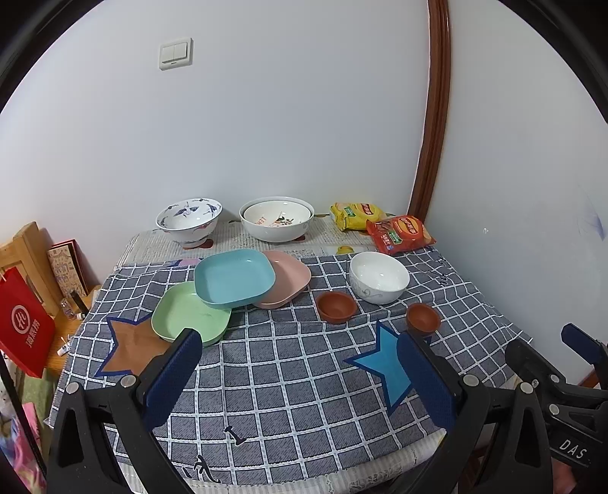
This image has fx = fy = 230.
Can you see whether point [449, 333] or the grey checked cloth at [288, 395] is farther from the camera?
Looks like point [449, 333].

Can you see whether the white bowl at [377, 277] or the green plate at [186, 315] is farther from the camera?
Looks like the white bowl.

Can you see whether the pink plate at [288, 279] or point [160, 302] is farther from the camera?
Looks like the pink plate at [288, 279].

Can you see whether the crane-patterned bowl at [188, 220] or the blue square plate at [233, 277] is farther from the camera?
Looks like the crane-patterned bowl.

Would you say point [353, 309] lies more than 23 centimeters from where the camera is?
Yes

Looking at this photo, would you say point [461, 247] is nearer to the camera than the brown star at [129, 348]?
No

